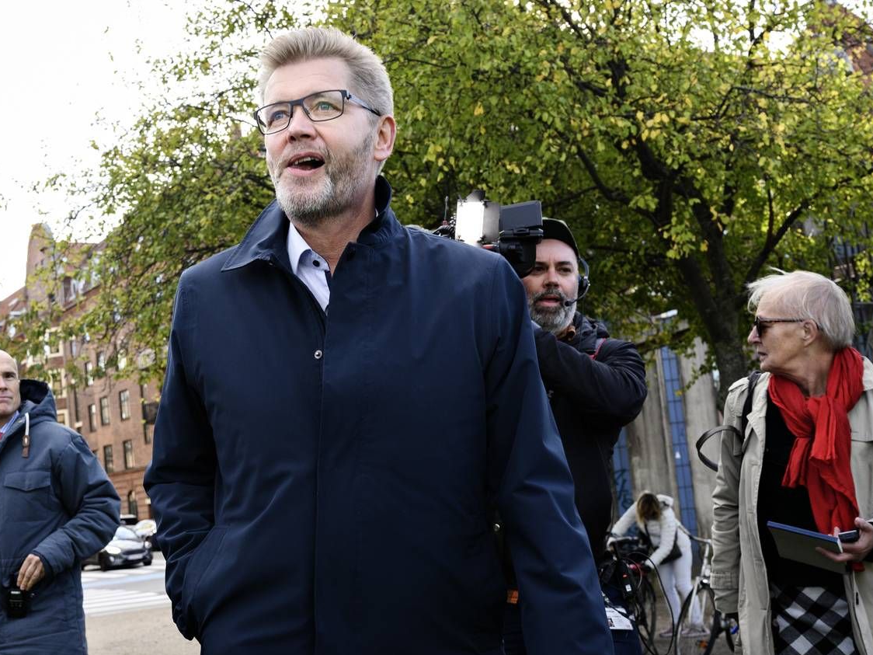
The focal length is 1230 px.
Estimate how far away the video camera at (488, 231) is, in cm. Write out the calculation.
Edges: (444, 212), (535, 258)
Real size ≈ 29.5 cm
Size in the image = √((535 − 444)² + (258 − 212)²) = 102 px
Depth = focal length × real size ÷ size in the image = 1230 × 29.5 ÷ 102 = 355.7 cm
